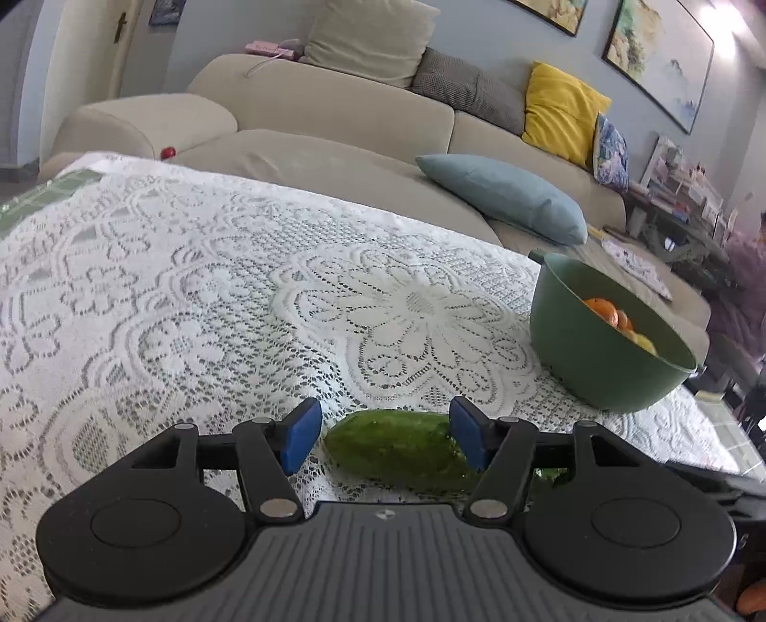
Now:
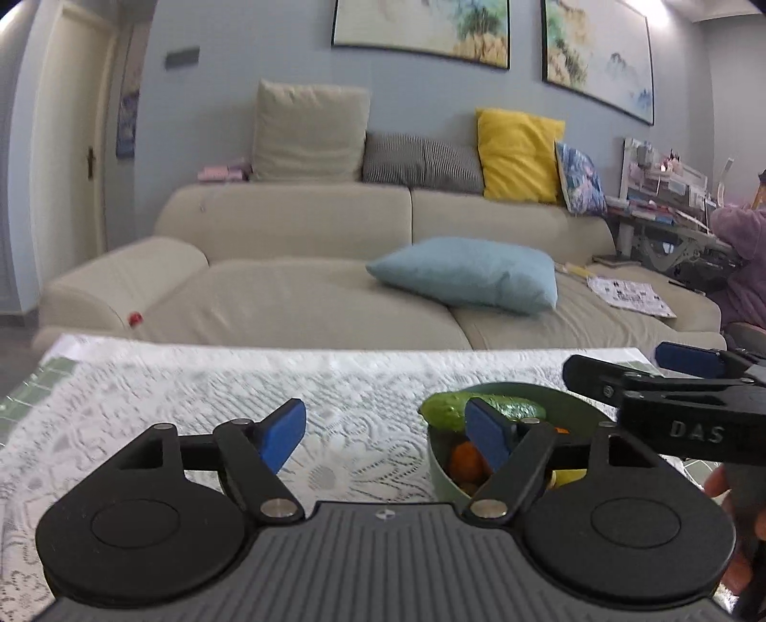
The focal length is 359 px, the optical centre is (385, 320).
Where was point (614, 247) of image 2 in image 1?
[625, 225]
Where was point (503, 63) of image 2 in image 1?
[571, 30]
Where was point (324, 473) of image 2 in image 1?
[419, 300]
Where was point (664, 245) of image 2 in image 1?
[666, 242]
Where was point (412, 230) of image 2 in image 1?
[449, 146]
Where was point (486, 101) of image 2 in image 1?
[545, 57]
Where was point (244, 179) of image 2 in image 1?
[294, 59]
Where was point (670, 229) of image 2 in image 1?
[683, 227]
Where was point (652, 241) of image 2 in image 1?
[659, 233]
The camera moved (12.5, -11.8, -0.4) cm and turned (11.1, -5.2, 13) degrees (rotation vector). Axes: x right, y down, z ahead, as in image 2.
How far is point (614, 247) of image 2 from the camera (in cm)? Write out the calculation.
In image 1: (625, 225)
Lens distortion: too large to triangulate
Estimated depth: about 141.2 cm
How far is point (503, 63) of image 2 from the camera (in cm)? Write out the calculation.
In image 1: (571, 30)
Lens distortion: too large to triangulate
Estimated depth: about 123.4 cm
